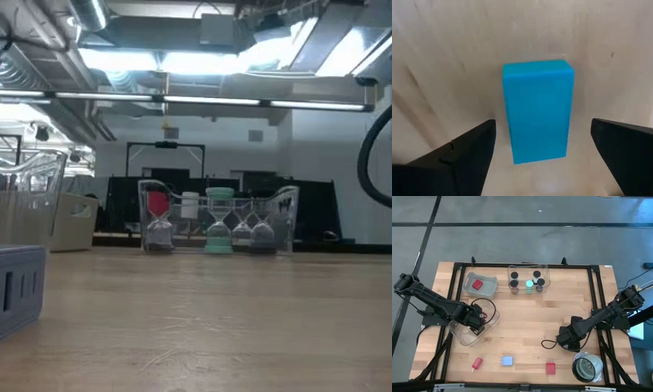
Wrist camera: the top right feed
At what distance from the camera does the cyan block at pixel (537, 111) appear (mm)? Roughly is fine.
About 92mm.

Guess how far the spot at (639, 179) is from the lens. I need it in mm. Roughly is fine.
About 68mm.

Looking at this photo, what's the depth of the spot at (573, 98) (mm)? Roughly is fine.
About 110mm.

Compute the depth of the spot at (639, 17) in camera coordinates. I need it in mm. Roughly is fine.
About 88mm.

I'd like the distance from the camera to the spot at (421, 55). I need it in mm. Roughly is fine.
About 89mm.

